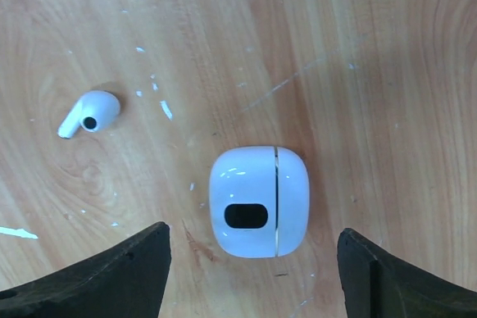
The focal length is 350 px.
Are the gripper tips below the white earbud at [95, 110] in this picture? Yes.
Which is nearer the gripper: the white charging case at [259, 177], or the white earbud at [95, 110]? Measured against the white charging case at [259, 177] and the white earbud at [95, 110], the gripper tips sit closer to the white charging case.
